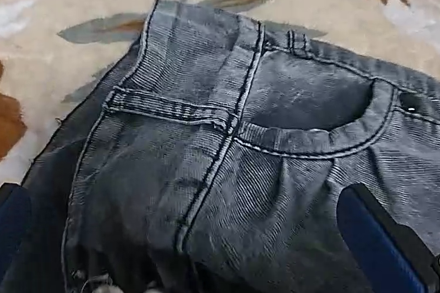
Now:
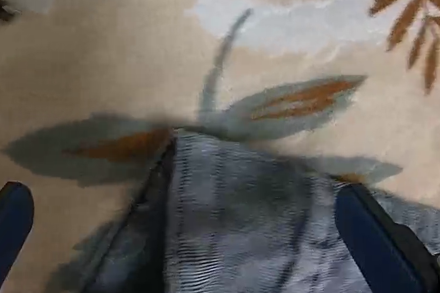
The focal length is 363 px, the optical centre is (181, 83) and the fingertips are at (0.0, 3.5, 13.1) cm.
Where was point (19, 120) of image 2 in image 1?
[67, 21]
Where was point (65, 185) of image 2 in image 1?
[92, 45]
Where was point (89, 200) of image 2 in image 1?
[106, 51]
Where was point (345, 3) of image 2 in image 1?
out of view
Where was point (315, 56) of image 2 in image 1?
out of view
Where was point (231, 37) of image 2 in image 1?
out of view
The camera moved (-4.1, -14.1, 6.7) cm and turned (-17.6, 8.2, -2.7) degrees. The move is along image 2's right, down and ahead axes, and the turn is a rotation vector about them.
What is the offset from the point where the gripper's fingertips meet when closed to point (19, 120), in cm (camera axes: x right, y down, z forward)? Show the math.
Match in image 1: (67, 21)
Lens distortion: noticeable, but triangulation still works here
Corrected for the turn = (67, 21) rotated by (17.6, -8.2, 2.7) degrees = (-4, -121)
Disparity in y = -121 − 120 = -241 px
Pixels from centre = -121 − 83 = -204 px
Depth = (focal length × move down − pixels from centre × move ahead) / disparity = (363 × (-14.1) − (-204) × 6.7) / (-241) = (-5118.3 − (-1366.8)) / (-241) = -3751.5 / (-241) = 15.6 cm
Right of the camera ≈ -7.5 cm
Down from the camera ≈ 1.7 cm
Offset = (right, down, depth) − fingertips = (-7.5, 1.7, 15.6) − (0.0, 3.5, 13.1) = (-7.5, -1.8, 2.5) cm
Between the fingers? no
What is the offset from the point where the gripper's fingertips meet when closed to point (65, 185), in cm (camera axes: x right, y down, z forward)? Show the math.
Match in image 1: (92, 45)
Lens distortion: noticeable, but triangulation still works here
Corrected for the turn = (92, 45) rotated by (17.6, -8.2, 2.7) degrees = (28, -87)
Disparity in y = -87 − 185 = -272 px
Pixels from centre = -87 − 83 = -170 px
Depth = (focal length × move down − pixels from centre × move ahead) / disparity = (363 × (-14.1) − (-170) × 6.7) / (-272) = (-5118.3 − (-1139)) / (-272) = -3979.3 / (-272) = 14.6 cm
Right of the camera ≈ -5.0 cm
Down from the camera ≈ 4.4 cm
Offset = (right, down, depth) − fingertips = (-5.0, 4.4, 14.6) − (0.0, 3.5, 13.1) = (-5.0, 0.9, 1.5) cm
Between the fingers? maybe
